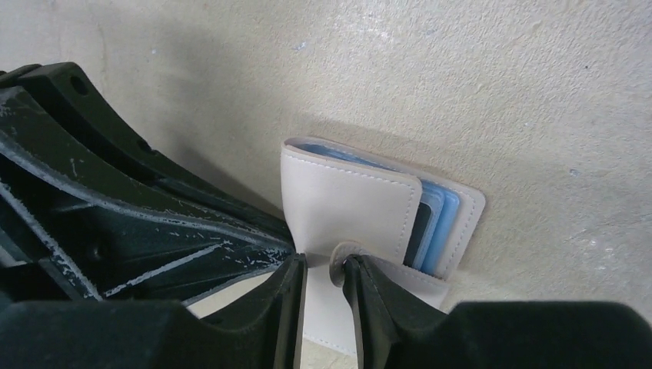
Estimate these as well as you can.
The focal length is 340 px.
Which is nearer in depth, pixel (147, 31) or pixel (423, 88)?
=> Pixel (423, 88)
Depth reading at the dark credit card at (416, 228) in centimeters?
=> Around 13.5 centimetres
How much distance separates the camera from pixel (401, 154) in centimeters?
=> Around 13.1 centimetres
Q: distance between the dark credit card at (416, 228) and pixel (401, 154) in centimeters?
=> Around 3.1 centimetres
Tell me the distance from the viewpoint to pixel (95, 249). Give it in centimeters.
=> Around 12.1 centimetres
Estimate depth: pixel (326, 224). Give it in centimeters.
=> Around 13.7 centimetres
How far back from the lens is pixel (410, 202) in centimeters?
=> Around 12.2 centimetres
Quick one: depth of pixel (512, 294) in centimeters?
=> Around 13.4 centimetres
